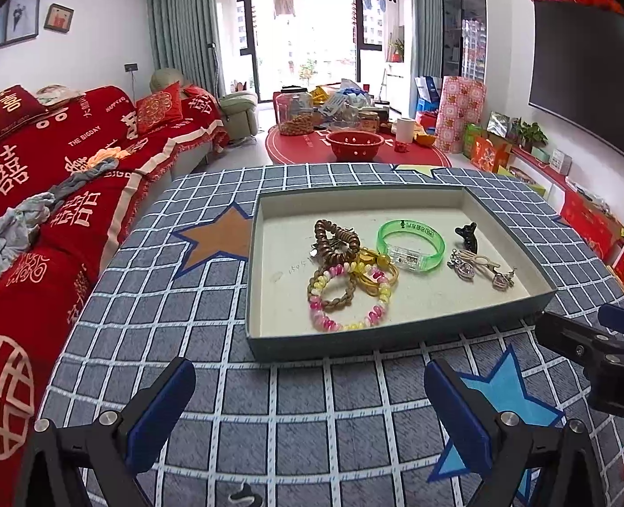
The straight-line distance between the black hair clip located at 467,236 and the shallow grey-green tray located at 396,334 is 17.0 cm.
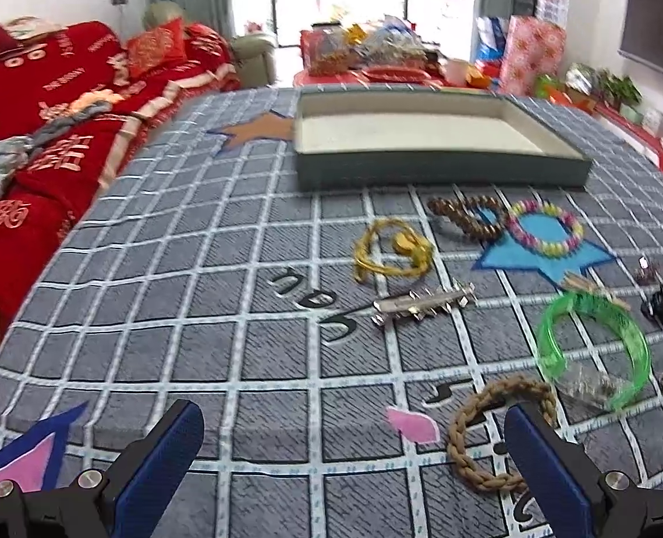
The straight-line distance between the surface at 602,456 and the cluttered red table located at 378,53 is 143.9 cm.
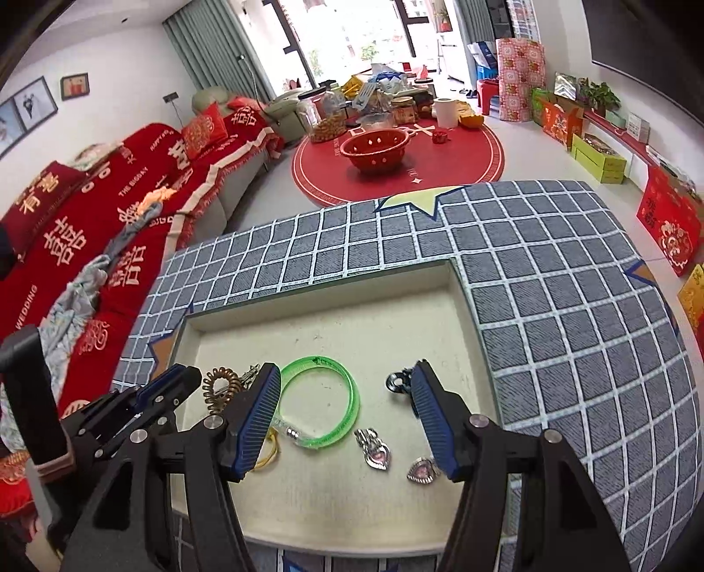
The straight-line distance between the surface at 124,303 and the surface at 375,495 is 98.7 cm.
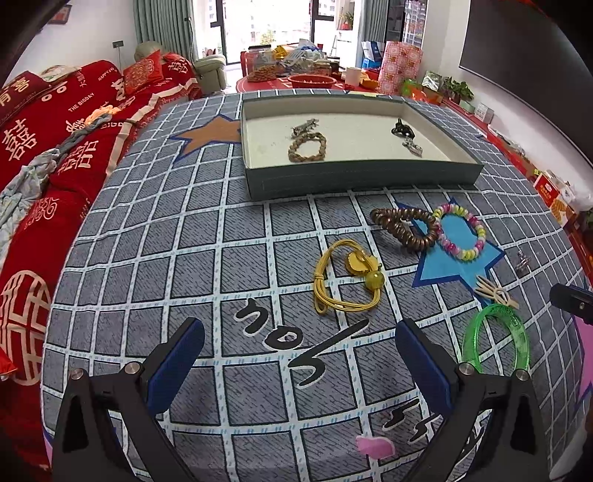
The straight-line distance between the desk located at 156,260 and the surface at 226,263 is 6.4 cm.
